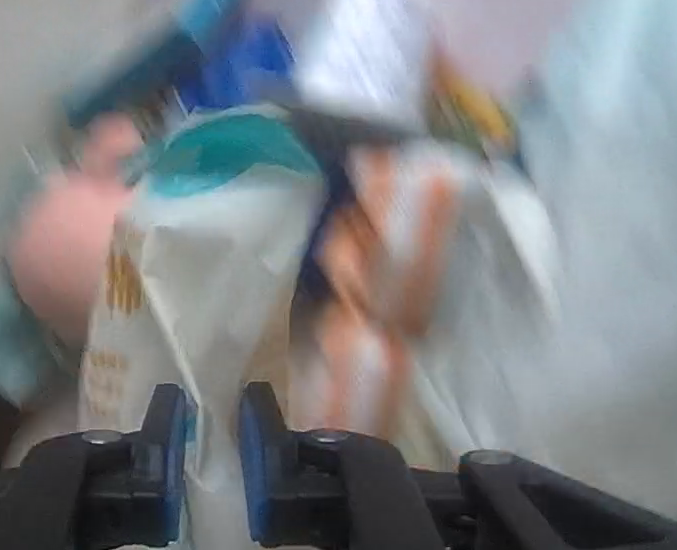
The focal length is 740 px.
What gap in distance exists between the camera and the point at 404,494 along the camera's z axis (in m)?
0.082

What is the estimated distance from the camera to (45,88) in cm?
45.2

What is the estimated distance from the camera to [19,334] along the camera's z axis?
44.3 cm

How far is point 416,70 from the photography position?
0.975 feet

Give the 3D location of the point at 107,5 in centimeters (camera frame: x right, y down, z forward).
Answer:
(-15.4, -18.5, 47.2)

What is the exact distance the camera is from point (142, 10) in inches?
19.41

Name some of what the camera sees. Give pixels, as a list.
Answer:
- cream snack bag (197, 257)

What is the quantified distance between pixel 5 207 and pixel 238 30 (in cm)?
19.0

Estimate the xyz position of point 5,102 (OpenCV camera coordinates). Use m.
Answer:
(-0.208, -0.109, 0.433)

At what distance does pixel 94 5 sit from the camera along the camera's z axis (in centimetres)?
46.6

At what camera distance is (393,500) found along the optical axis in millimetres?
80

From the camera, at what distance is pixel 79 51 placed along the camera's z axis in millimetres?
465
